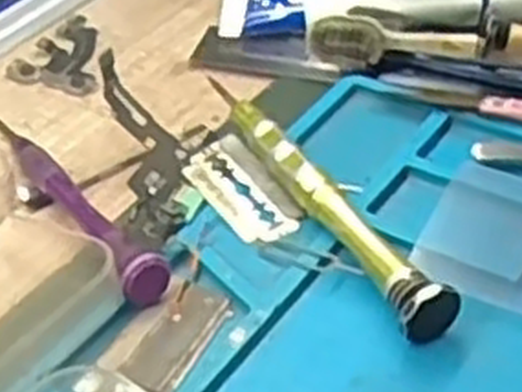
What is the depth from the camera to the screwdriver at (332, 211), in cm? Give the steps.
Edge pixels: (208, 78), (453, 323)
Physical size parallel to the image plane ~ 10.1 cm
Size in pixels = sqrt((453 - 208)**2 + (323 - 78)**2) = 346 px
Focal length ~ 1070 px
Distance = focal length * physical size / size in pixels = 1070 * 10.1 / 346 = 31.2 cm
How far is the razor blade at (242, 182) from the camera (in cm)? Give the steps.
Edge pixels: (202, 148), (280, 239)
Physical size parallel to the image plane ~ 3.6 cm
Size in pixels = sqrt((280 - 202)**2 + (239 - 148)**2) = 120 px
Distance = focal length * physical size / size in pixels = 1070 * 3.6 / 120 = 32.1 cm
